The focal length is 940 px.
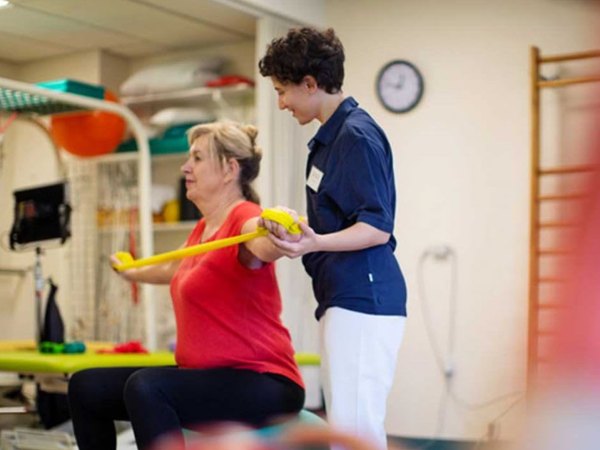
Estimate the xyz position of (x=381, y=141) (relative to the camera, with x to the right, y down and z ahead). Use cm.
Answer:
(18, -19, 212)

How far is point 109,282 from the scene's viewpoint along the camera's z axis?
5918 millimetres

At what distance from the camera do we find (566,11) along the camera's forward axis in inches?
17.8

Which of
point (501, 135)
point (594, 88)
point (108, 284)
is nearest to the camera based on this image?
point (594, 88)

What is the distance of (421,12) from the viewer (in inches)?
206

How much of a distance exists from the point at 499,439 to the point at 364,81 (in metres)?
5.01

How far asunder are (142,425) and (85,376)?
1.04 feet

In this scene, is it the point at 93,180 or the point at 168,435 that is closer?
the point at 168,435

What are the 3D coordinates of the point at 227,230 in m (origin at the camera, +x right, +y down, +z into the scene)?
(-0.18, 0.01, 2.39)

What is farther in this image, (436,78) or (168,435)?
(436,78)

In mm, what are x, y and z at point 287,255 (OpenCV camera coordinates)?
(-25, 64, 1942)

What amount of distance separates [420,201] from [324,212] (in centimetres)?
315

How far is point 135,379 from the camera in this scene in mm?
2215

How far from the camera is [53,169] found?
4.93m

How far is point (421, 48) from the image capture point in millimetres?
5223

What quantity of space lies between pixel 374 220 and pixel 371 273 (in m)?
0.13

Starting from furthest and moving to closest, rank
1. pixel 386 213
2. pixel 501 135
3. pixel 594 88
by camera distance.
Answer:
pixel 501 135 > pixel 386 213 > pixel 594 88

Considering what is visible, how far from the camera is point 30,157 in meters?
4.78

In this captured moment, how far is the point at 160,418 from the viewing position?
2.16 meters

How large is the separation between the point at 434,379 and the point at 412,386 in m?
0.14

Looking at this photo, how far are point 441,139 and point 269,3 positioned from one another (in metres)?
1.19

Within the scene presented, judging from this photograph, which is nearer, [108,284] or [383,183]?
[383,183]

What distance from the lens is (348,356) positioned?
1999mm
